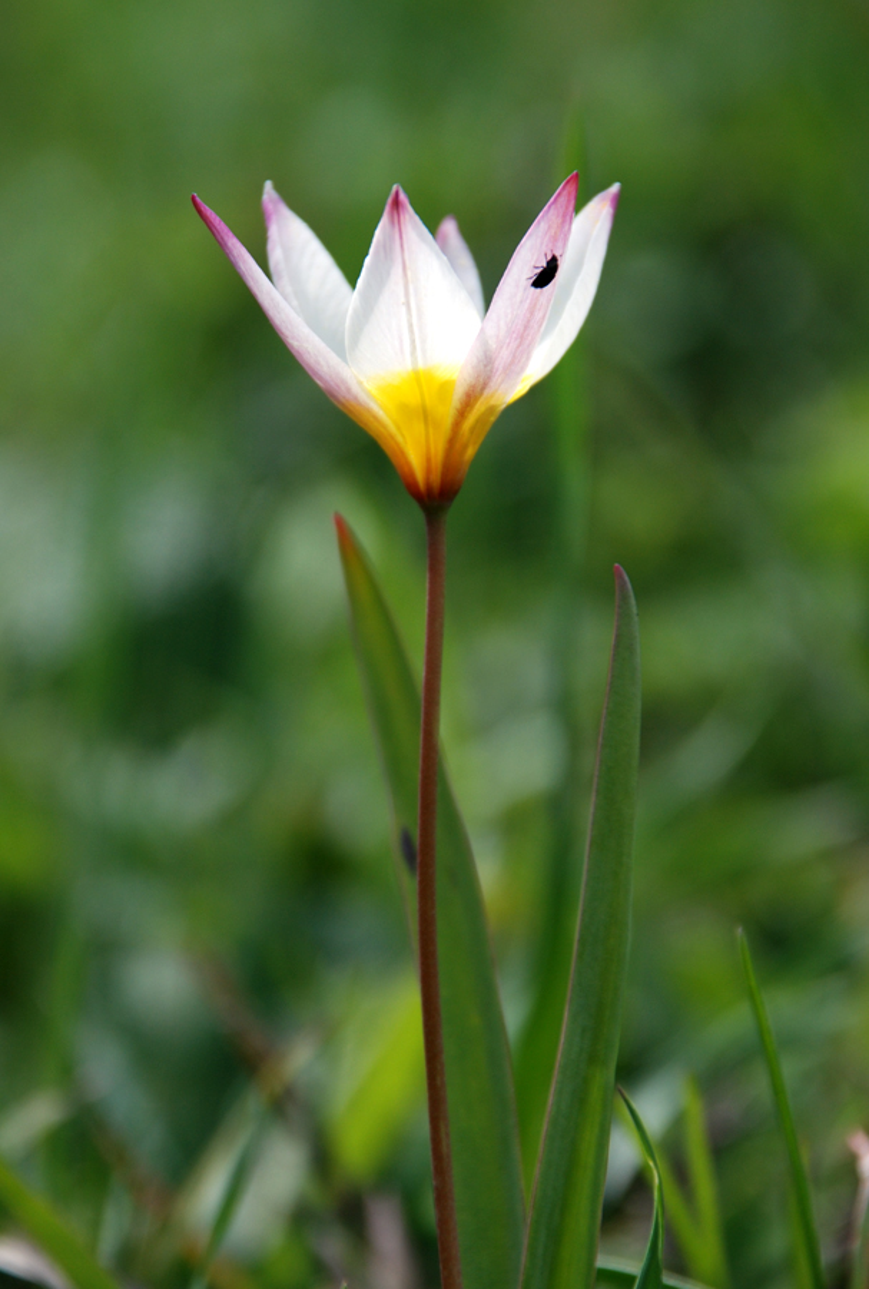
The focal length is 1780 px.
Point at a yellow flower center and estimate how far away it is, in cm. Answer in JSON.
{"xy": [418, 417], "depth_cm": 20.3}
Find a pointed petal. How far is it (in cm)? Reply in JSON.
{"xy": [508, 334], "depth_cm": 19.3}
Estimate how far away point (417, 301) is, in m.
0.200
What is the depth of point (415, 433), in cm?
20.3
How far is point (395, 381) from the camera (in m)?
0.203
